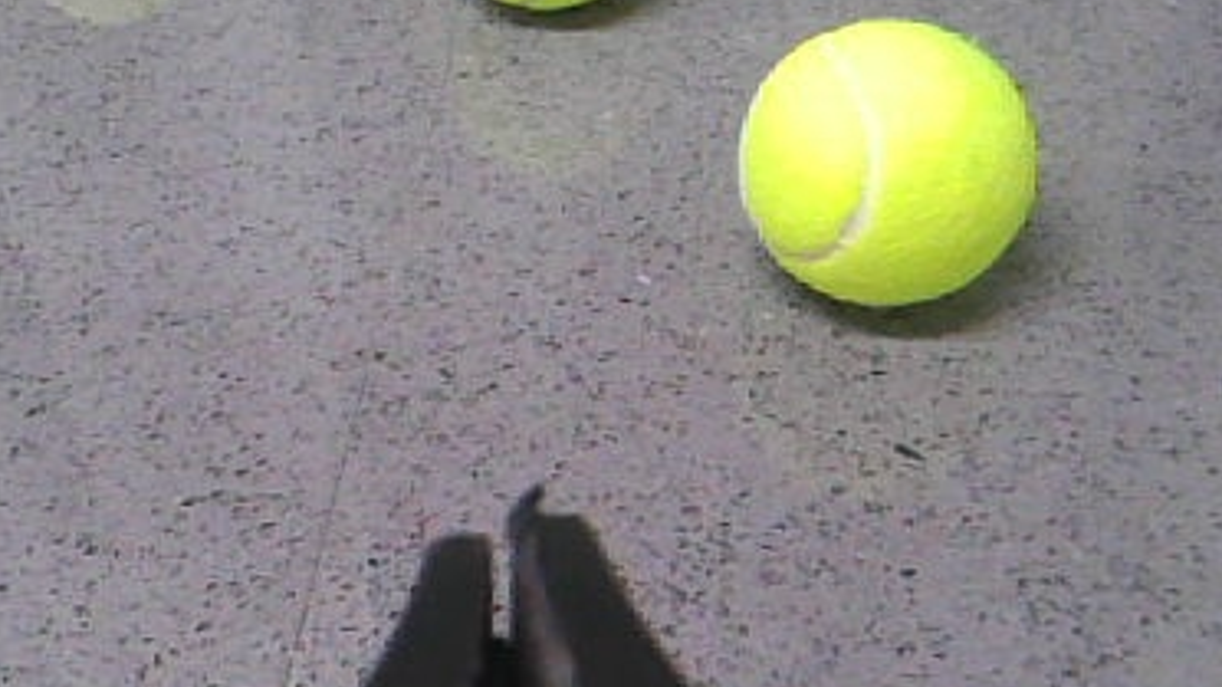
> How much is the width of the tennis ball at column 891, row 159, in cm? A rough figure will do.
about 6 centimeters
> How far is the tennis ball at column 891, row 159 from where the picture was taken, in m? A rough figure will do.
about 0.35 meters
